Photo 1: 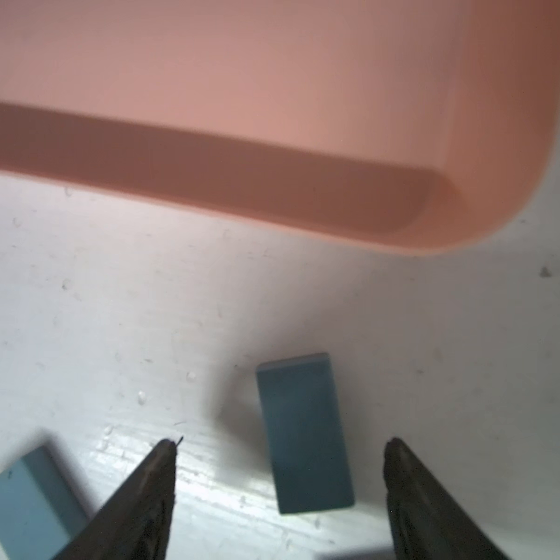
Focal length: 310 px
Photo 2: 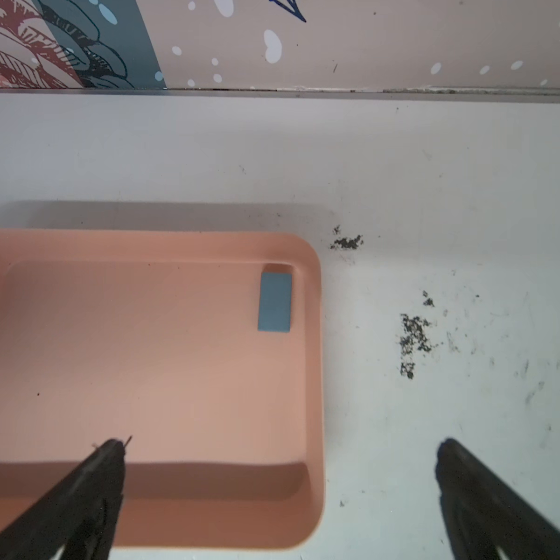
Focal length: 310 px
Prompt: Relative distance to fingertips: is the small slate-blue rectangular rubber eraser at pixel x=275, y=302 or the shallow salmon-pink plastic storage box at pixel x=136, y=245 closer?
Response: the small slate-blue rectangular rubber eraser

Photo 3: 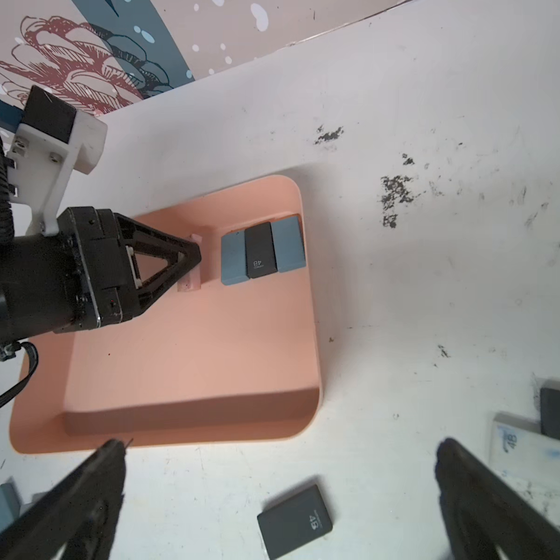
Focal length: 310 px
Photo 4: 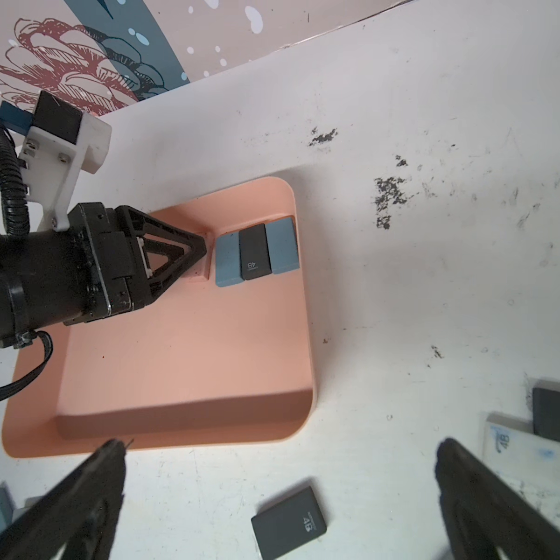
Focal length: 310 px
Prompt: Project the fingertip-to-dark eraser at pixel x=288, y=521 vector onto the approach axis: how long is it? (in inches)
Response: 2.1 inches

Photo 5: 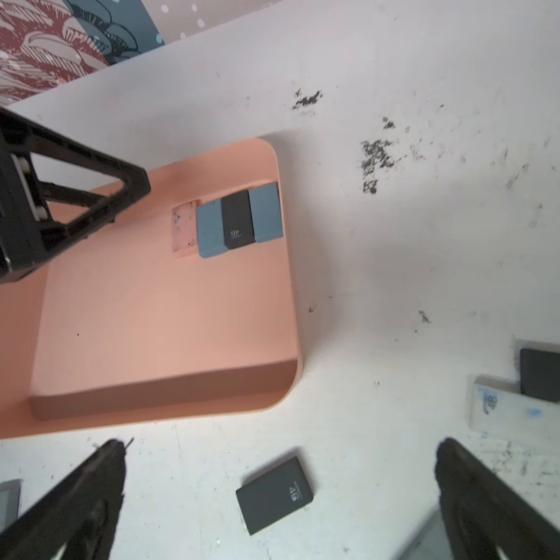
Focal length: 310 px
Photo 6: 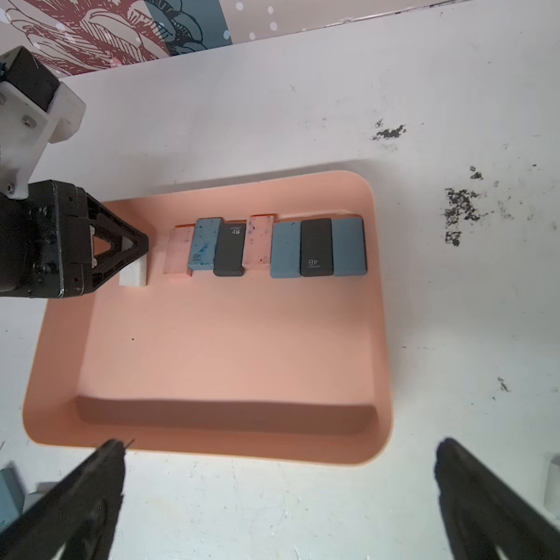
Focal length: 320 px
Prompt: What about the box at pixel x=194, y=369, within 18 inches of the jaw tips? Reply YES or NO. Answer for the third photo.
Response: YES

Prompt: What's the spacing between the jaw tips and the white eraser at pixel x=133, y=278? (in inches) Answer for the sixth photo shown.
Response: 9.6 inches

